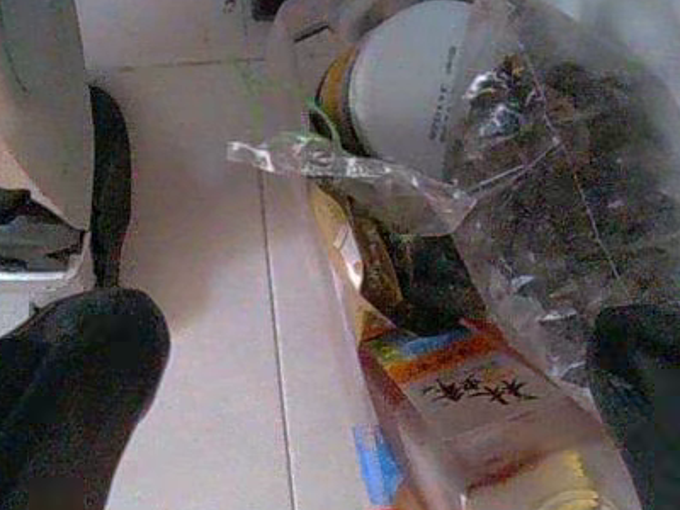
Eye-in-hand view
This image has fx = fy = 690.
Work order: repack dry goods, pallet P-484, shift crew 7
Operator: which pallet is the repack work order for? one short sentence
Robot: The work order is for pallet P-484.
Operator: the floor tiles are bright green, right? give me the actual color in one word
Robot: White
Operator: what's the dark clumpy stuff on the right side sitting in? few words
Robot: in a clear plastic bag
Operator: what's the real distance the surface at (425, 118) to the spot near (505, 492)
Roughly is fine.
Robot: 14 cm
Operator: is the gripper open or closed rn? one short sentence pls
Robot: The gripper is open.
